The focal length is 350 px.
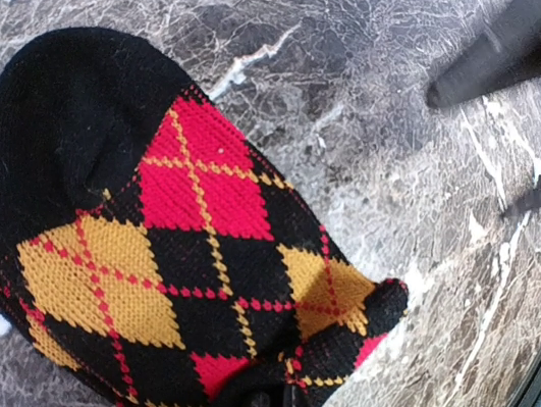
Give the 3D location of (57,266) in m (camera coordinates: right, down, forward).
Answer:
(-0.049, 0.014, 0.070)

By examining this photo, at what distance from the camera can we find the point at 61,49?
71 mm

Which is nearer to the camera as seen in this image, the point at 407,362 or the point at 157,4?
the point at 157,4

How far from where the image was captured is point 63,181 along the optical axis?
0.073 metres

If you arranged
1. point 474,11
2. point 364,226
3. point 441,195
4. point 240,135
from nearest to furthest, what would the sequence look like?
point 240,135
point 364,226
point 441,195
point 474,11

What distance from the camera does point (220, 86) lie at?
107 mm

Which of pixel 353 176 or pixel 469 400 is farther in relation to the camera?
pixel 469 400

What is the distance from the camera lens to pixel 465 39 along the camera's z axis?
0.571ft

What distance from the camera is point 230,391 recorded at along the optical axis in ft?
0.268

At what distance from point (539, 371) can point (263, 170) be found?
0.844 feet

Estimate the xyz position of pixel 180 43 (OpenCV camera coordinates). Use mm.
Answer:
(-29, -52, 103)

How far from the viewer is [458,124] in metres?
0.157

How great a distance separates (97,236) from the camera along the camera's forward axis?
0.076 metres

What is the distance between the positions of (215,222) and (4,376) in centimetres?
7.7

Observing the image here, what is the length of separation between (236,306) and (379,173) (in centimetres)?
7.5

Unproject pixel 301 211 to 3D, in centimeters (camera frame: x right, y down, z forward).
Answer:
(0.9, 0.2, 10.0)

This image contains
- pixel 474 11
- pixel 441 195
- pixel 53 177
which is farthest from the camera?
pixel 474 11

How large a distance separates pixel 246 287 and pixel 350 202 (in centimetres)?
5.2

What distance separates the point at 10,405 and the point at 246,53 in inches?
5.29

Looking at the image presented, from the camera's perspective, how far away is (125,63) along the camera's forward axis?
0.079 m

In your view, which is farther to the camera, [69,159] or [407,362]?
[407,362]

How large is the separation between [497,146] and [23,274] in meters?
0.222

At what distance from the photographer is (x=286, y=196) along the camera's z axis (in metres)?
0.098
